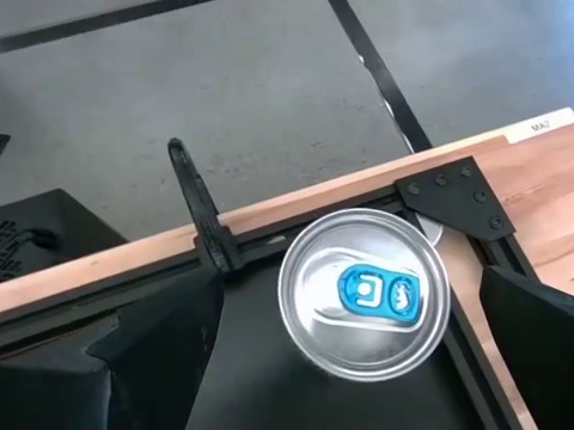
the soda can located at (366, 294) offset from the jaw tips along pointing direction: 0.6 cm.
